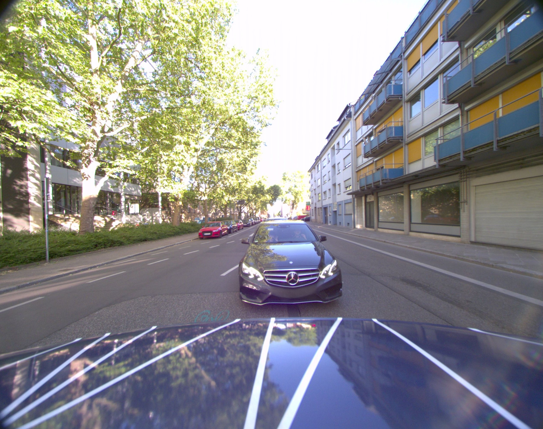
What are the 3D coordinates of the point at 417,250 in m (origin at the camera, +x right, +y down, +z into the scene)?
(6.61, 1.63, 8.79)

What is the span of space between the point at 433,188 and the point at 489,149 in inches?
176

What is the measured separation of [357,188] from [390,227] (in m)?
6.84

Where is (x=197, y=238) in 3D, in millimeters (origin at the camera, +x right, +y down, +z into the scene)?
(-6389, 2091, 17287)

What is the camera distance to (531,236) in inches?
262

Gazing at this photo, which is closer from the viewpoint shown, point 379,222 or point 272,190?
point 379,222

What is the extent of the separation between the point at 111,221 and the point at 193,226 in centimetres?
747

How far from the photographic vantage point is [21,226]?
1319cm

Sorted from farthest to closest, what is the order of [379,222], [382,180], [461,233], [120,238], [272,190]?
1. [272,190]
2. [379,222]
3. [382,180]
4. [120,238]
5. [461,233]

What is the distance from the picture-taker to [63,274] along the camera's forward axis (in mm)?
6727

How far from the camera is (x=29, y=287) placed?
5.49 m

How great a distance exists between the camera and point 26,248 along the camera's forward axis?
7.46 meters

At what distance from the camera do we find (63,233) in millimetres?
9718

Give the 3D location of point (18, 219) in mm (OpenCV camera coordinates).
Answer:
(-16454, 329, 13041)

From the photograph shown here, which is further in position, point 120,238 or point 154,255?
point 120,238

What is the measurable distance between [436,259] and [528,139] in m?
4.44

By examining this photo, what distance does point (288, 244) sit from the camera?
5.30m

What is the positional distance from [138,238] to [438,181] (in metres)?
17.9

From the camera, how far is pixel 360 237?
14.7 metres

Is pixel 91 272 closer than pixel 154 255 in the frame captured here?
Yes

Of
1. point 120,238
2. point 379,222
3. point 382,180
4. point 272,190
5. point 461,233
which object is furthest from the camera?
point 272,190

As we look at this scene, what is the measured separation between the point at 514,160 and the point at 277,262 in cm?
972

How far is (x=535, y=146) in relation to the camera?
19.6 feet
